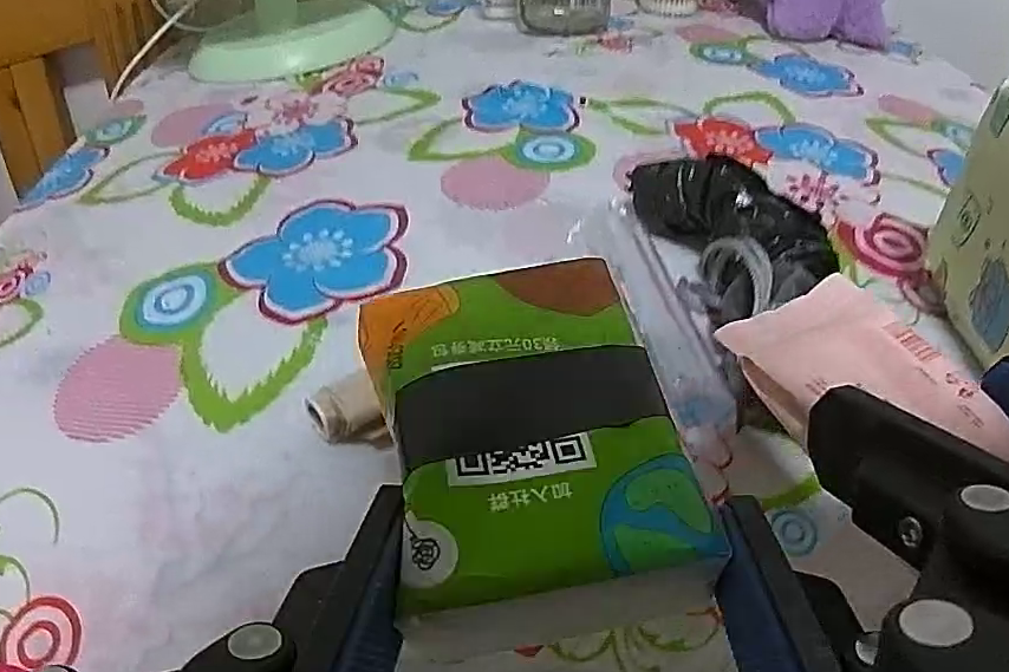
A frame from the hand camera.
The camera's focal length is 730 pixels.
nearest pick (the green pack, the flowered tablecloth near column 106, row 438) ... the green pack
grip width for the green pack ... 4.5 centimeters
